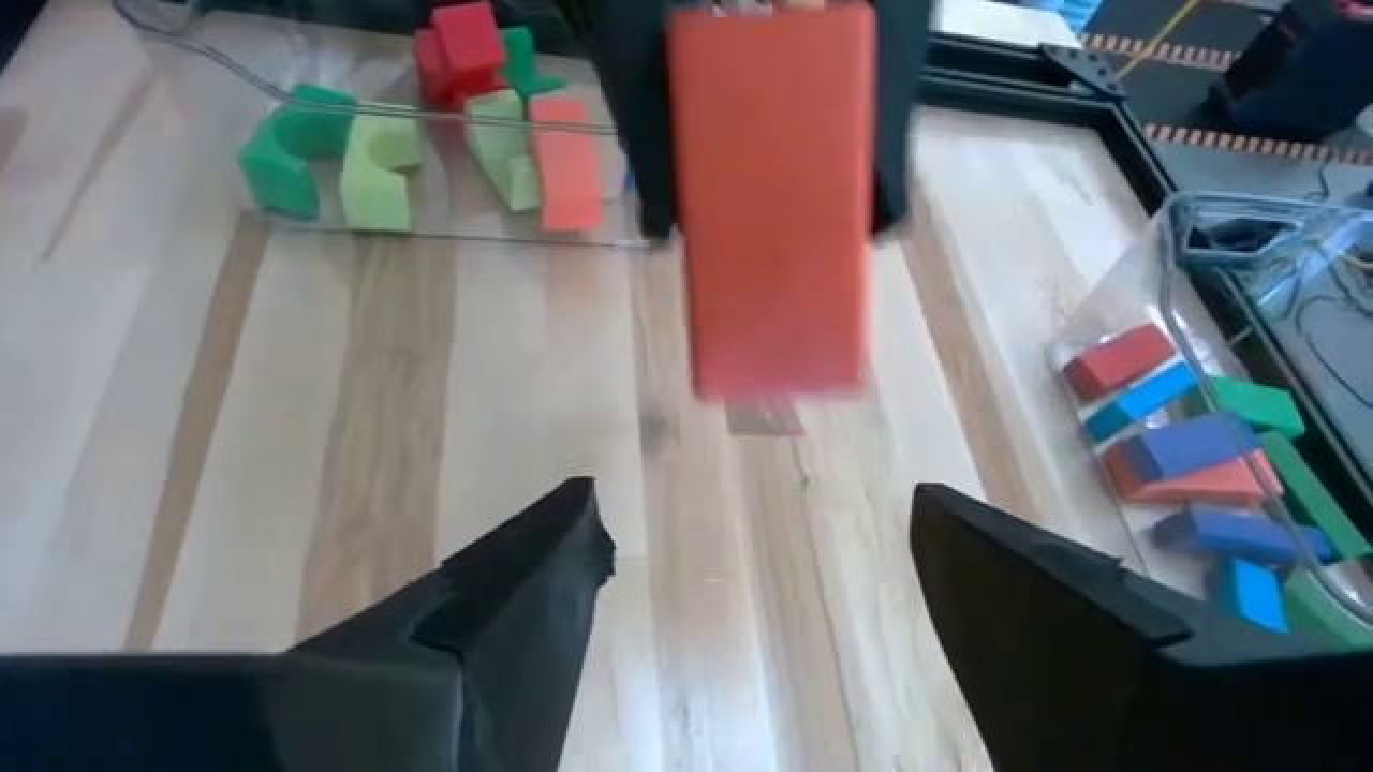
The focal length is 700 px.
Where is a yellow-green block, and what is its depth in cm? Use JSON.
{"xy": [382, 140], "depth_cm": 35.2}
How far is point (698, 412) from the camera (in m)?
0.34
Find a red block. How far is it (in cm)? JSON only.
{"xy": [1112, 363], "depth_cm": 39.9}
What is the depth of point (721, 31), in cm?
10.3
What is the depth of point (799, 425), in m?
0.35
